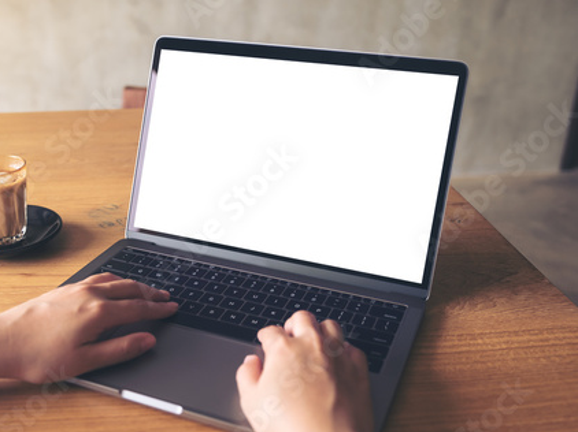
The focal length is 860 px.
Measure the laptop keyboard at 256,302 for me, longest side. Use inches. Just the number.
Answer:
10.1
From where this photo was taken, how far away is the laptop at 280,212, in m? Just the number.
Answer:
0.801
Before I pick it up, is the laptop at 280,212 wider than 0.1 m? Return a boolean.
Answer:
True
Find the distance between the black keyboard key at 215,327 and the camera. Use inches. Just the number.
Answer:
28.0
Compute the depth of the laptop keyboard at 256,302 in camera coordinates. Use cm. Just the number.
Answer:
74.1
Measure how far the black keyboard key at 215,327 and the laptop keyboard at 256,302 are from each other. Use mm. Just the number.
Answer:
49
